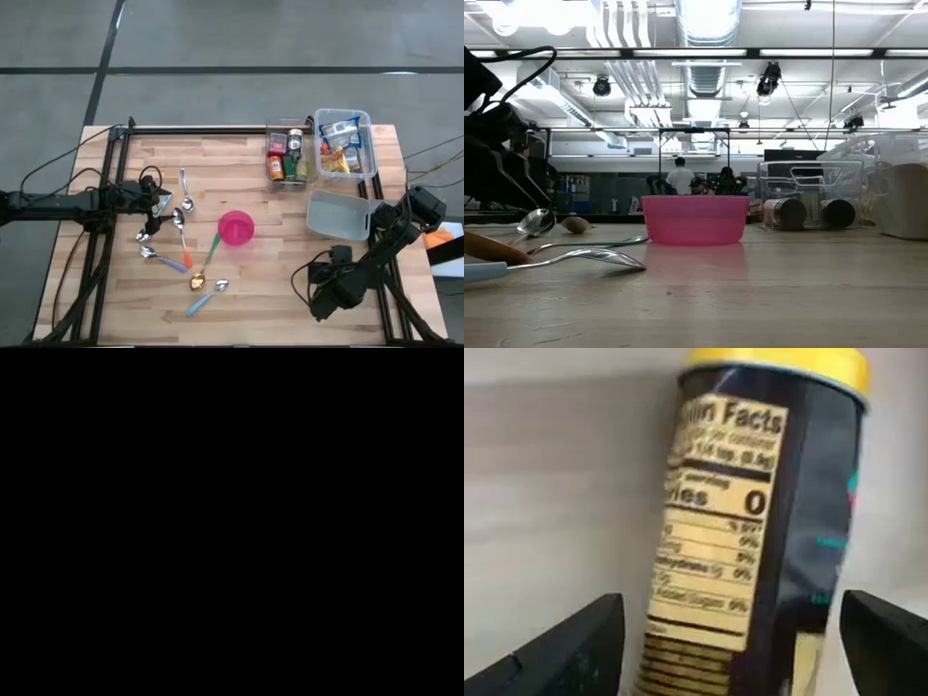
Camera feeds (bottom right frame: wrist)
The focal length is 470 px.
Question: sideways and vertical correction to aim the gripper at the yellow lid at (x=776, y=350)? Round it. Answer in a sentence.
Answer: Getting the TCP in line with the yellow lid at (x=776, y=350) takes 1 centimeter right and 6 centimeters up.

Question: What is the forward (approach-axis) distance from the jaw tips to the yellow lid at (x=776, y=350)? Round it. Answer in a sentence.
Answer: Projected onto the approach axis, the distance from the fingertips to the yellow lid at (x=776, y=350) comes to 1 centimeter.

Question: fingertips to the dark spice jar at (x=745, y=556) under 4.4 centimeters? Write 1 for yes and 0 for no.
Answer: 1

